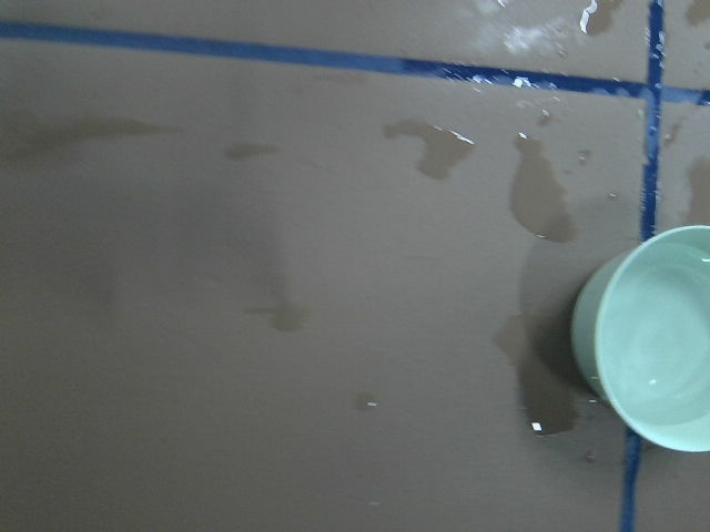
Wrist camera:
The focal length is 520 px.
Question: Find the real distance, not the image one, between the spot at (x=6, y=443) and the spot at (x=203, y=180). In inches, please.
Answer: 6.9

Question: I'd like the distance from the camera to the spot at (x=143, y=372). In inches, please.
Answer: 11.0

Question: What distance separates the spot at (x=203, y=180) from the camera, in inches?
Answer: 11.2

